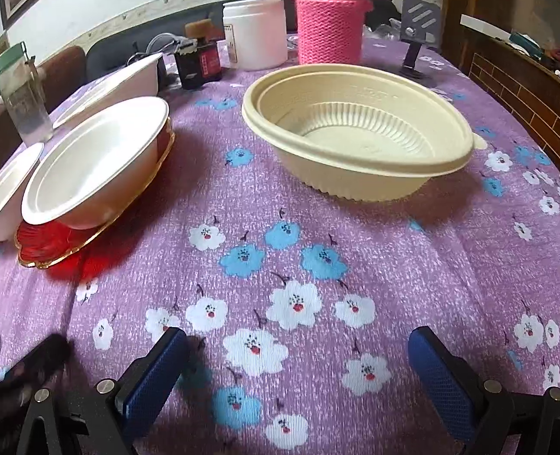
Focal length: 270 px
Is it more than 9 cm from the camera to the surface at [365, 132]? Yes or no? Yes
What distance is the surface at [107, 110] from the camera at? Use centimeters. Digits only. 18.3
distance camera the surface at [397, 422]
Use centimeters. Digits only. 8.0
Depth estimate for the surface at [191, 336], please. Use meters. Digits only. 0.112
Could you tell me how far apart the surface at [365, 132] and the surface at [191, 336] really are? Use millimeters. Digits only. 192
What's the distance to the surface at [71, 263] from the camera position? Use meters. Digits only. 0.143
